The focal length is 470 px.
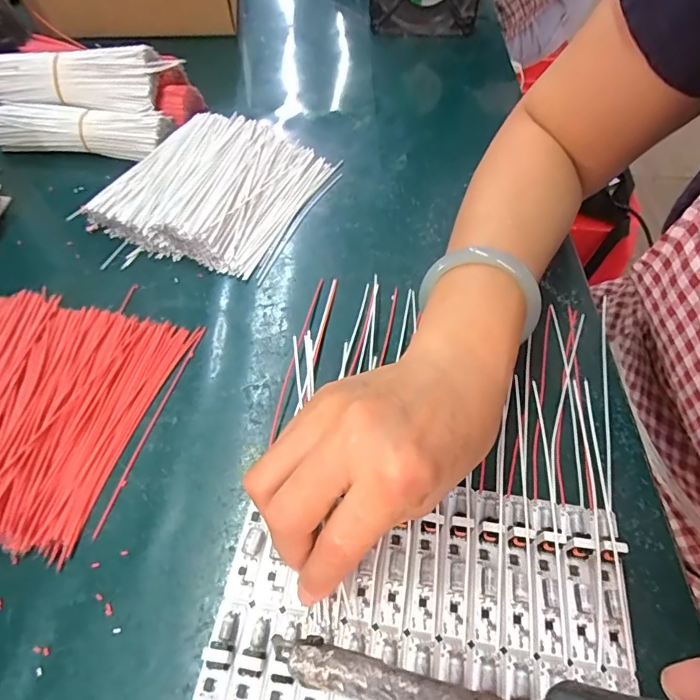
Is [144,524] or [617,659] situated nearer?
[617,659]

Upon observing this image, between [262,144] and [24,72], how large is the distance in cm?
20.7

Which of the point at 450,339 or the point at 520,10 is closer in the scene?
the point at 450,339

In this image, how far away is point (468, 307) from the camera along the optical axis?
245 millimetres

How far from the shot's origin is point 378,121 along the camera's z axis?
46.4 cm

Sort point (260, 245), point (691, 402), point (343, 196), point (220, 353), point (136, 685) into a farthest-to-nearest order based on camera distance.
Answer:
point (343, 196) > point (260, 245) > point (220, 353) > point (691, 402) > point (136, 685)

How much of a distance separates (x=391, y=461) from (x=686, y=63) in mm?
242

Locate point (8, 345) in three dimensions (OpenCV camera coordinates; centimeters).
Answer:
(-20.3, -0.2, 28.4)

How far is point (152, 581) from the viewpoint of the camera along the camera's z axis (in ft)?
0.746

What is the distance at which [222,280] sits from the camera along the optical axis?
13.74 inches

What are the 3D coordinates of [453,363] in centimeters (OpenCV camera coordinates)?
(4.9, 0.7, 22.0)

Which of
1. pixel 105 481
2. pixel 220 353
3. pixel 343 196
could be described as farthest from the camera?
pixel 343 196

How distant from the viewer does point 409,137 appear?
0.460 metres

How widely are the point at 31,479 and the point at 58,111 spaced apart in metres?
0.335

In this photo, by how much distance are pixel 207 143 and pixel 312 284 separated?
166 mm

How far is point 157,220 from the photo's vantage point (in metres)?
0.351

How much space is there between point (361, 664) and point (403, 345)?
20.2cm

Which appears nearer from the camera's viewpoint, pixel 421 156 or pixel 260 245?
pixel 260 245

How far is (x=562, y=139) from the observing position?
29.4 cm

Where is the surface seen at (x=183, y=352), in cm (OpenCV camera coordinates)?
(-10.9, 0.2, 30.9)

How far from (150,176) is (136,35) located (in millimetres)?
291

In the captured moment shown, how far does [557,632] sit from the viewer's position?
0.214 metres

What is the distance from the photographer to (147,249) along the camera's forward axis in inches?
14.19
